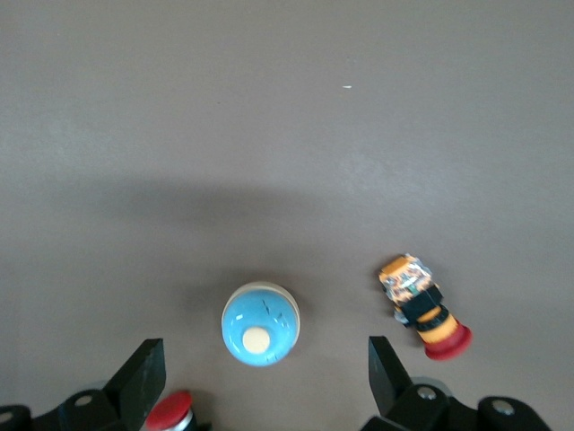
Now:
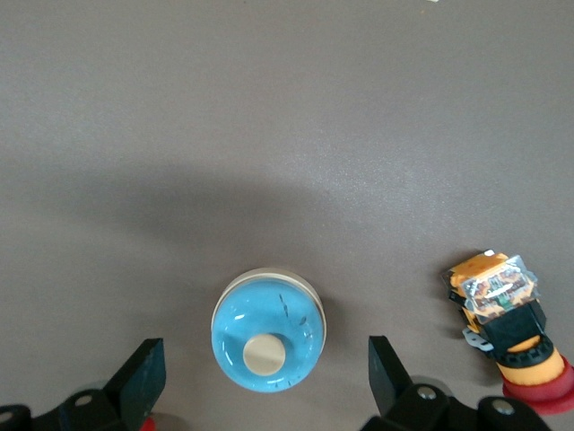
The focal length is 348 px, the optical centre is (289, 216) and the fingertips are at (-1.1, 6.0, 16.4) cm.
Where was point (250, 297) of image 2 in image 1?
[245, 303]
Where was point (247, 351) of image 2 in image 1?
[245, 339]
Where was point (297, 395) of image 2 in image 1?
[286, 368]
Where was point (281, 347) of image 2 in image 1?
[266, 334]
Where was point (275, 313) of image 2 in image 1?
[261, 312]
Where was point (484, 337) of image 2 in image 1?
[402, 314]
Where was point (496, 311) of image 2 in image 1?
[407, 296]
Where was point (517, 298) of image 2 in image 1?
[419, 286]
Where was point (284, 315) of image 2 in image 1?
[267, 313]
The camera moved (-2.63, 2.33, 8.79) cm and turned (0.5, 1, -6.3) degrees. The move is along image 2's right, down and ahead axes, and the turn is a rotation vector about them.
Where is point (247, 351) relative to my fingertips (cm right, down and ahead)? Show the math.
In image 1: (245, 339)
Lens distortion: small
Corrected for the turn = (245, 339) rotated by (-0.5, -1, 6.3) degrees = (225, 337)
Parallax in x = 225 - 247 = -22 px
Pixels from centre = 225 - 289 = -64 px
Depth = (focal length * move right - pixels from centre * move ahead) / parallax = (348 * (-2.63) - (-64) * 8.79) / (-22) = (-915.24 - (-562.56)) / (-22) = -352.68 / (-22) = 16.0 cm
Right of the camera = (x - centre x) * depth / focal length = (247 - 289) * 16.0 / 348 = -1.9 cm
Down from the camera = (y - centre y) * depth / focal length = (351 - 216) * 16.0 / 348 = 6.2 cm
Offset = (right, down, depth) - fingertips = (-1.9, 6.2, 16.0) - (-1.1, 6.0, 16.4) = (-0.8, 0.2, -0.4) cm
Would the fingertips close on that exact spot? yes
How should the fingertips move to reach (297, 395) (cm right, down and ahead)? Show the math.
In image 1: (286, 368)
Lens distortion: small
Corrected for the turn = (286, 368) rotated by (-0.5, -1, 6.3) degrees = (263, 370)
Parallax in x = 263 - 297 = -34 px
Pixels from centre = 263 - 289 = -26 px
Depth = (focal length * move right - pixels from centre * move ahead) / parallax = (348 * (-2.63) - (-26) * 8.79) / (-34) = (-915.24 - (-228.54)) / (-34) = -686.7 / (-34) = 20.2 cm
Right of the camera = (x - centre x) * depth / focal length = (297 - 289) * 20.2 / 348 = 0.5 cm
Down from the camera = (y - centre y) * depth / focal length = (395 - 216) * 20.2 / 348 = 10.4 cm
Offset = (right, down, depth) - fingertips = (0.5, 10.4, 20.2) - (-1.1, 6.0, 16.4) = (1.6, 4.4, 3.8) cm
Would the fingertips close on that exact spot? no
